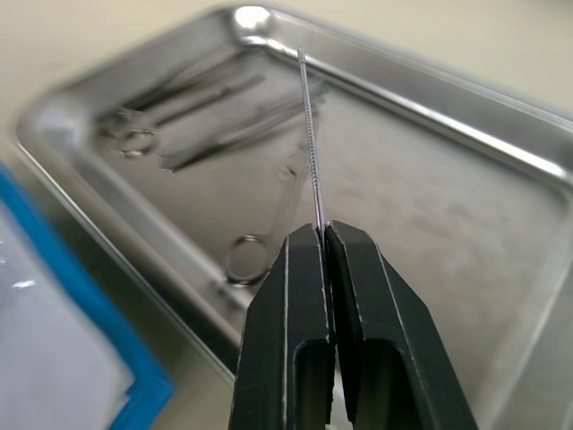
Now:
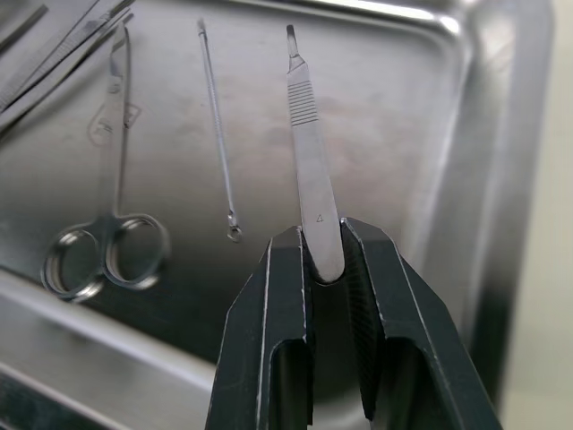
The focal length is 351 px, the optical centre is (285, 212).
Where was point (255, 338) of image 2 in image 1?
on the gripper
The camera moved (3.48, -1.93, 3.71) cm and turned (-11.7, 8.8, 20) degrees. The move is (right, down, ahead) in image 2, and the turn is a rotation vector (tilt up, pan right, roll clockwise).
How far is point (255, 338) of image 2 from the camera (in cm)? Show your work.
Same point in image 1: it moves with the camera, so can't triangulate
Depth ≈ 6.0 cm
